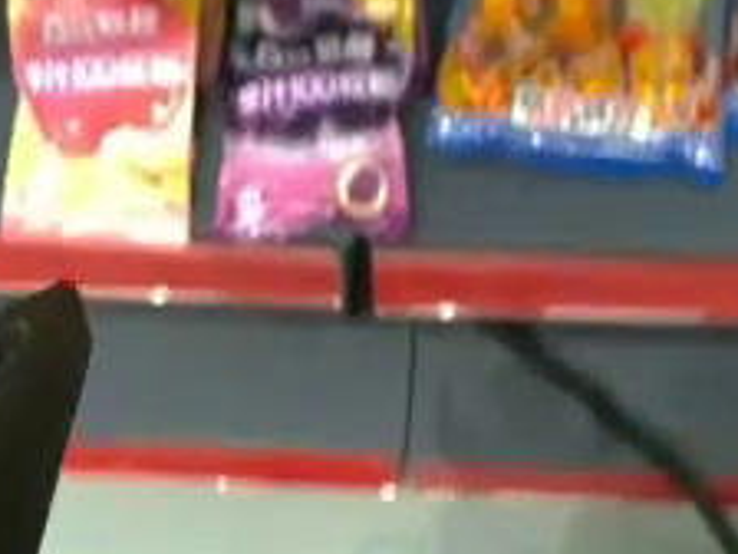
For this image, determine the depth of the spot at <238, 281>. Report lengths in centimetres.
62.0 centimetres
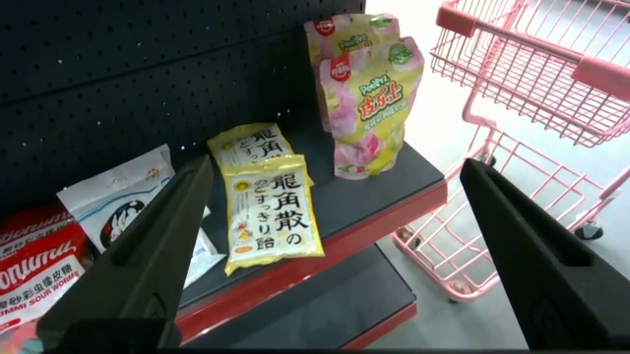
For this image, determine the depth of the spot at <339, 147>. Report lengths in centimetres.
49.8 centimetres
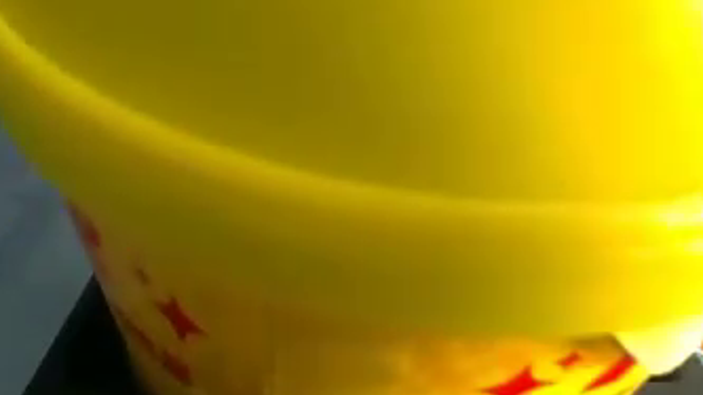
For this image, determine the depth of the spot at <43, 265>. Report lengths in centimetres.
26.6 centimetres
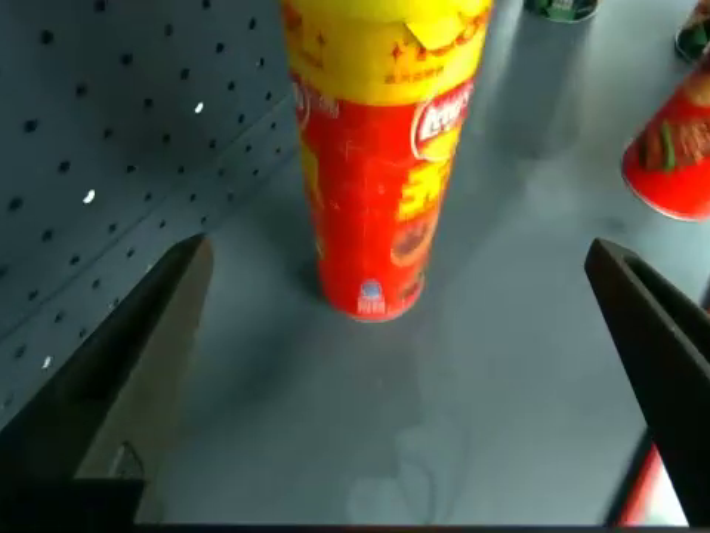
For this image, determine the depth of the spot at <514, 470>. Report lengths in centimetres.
25.4 centimetres
